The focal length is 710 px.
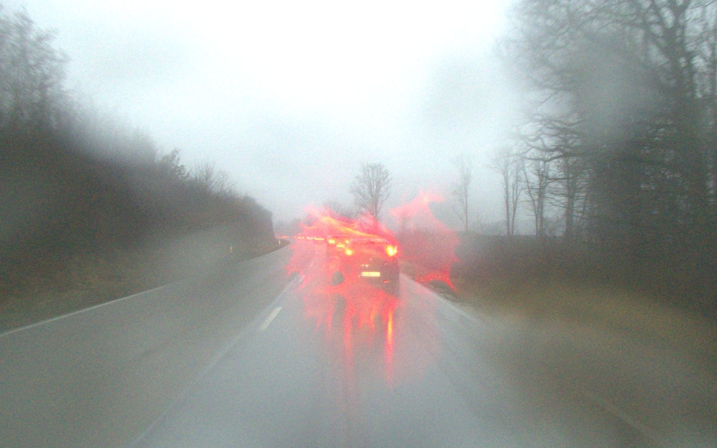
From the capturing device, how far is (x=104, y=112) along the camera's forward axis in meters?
33.7

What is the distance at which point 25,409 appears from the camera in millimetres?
6201

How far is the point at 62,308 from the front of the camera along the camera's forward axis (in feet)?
46.4

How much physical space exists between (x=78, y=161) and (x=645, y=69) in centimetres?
2044

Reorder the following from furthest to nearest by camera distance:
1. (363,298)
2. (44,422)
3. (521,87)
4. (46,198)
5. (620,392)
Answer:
(521,87), (46,198), (363,298), (620,392), (44,422)

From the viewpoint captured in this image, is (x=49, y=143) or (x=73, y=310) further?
(x=49, y=143)

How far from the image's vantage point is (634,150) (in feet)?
85.9

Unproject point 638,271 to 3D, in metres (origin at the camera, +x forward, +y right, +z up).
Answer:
(18.27, 7.26, -1.17)

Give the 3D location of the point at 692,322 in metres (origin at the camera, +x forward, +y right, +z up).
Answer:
(15.12, 7.18, -2.03)

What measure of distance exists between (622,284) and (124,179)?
74.2ft

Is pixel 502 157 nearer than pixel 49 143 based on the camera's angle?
No

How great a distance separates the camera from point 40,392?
685 cm

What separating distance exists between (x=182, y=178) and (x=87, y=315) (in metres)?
38.2

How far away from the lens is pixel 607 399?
6.84 m

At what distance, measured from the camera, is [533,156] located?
99.5 feet

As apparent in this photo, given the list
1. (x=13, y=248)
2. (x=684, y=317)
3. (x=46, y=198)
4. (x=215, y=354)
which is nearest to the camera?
(x=215, y=354)

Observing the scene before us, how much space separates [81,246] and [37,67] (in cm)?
641

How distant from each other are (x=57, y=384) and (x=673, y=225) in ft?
55.5

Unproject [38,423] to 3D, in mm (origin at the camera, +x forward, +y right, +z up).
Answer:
(5781, -2633, -1561)

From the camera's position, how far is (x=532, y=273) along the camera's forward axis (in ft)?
92.7

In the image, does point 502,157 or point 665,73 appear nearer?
point 665,73

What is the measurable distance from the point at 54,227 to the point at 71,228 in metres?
1.70

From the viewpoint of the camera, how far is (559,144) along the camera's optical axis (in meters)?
24.9
